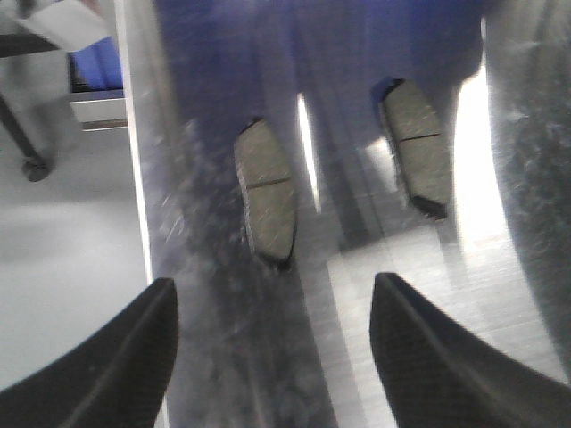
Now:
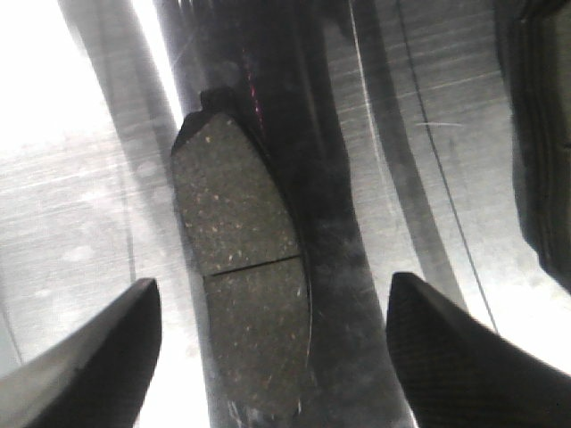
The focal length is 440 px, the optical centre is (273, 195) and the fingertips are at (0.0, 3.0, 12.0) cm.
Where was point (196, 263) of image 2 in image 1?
[244, 179]
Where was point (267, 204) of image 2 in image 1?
[277, 156]
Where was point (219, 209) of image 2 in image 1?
[256, 157]
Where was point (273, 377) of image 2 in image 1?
[278, 235]
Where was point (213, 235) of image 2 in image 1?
[253, 168]
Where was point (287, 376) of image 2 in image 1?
[284, 235]
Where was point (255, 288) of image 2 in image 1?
[270, 191]
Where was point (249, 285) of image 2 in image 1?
[268, 190]
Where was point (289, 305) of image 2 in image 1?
[286, 199]
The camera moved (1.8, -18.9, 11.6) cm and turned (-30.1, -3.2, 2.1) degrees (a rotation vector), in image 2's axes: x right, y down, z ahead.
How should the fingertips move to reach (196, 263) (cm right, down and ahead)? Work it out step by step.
Match in image 1: (244, 179)
Lens distortion: small
Corrected for the turn = (244, 179) rotated by (30.1, 3.2, -2.1) degrees = (261, -81)
Parallax in y = -81 - 263 = -344 px
Pixels from centre = -81 - 195 = -276 px
Depth = (focal length * move down - pixels from centre * move ahead) / parallax = (440 * (-18.9) - (-276) * 11.6) / (-344) = (-8316 - (-3201.6)) / (-344) = -5114.4 / (-344) = 14.9 cm
Right of the camera = (x - centre x) * depth / focal length = (196 - 273) * 14.9 / 440 = -2.6 cm
Down from the camera = (y - centre y) * depth / focal length = (263 - 195) * 14.9 / 440 = 2.3 cm
Offset = (right, down, depth) - fingertips = (-2.6, 2.3, 14.9) - (0.0, 3.0, 12.0) = (-2.6, -0.7, 2.9) cm
Between the fingers? no
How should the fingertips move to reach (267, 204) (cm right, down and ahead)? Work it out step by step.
Match in image 1: (277, 156)
Lens distortion: small
Corrected for the turn = (277, 156) rotated by (30.1, 3.2, -2.1) degrees = (299, -116)
Parallax in y = -116 - 204 = -320 px
Pixels from centre = -116 - 195 = -311 px
Depth = (focal length * move down - pixels from centre * move ahead) / parallax = (440 * (-18.9) - (-311) * 11.6) / (-320) = (-8316 - (-3607.6)) / (-320) = -4708.4 / (-320) = 14.7 cm
Right of the camera = (x - centre x) * depth / focal length = (267 - 273) * 14.7 / 440 = -0.2 cm
Down from the camera = (y - centre y) * depth / focal length = (204 - 195) * 14.7 / 440 = 0.3 cm
Offset = (right, down, depth) - fingertips = (-0.2, 0.3, 14.7) - (0.0, 3.0, 12.0) = (-0.2, -2.7, 2.7) cm
Between the fingers? no
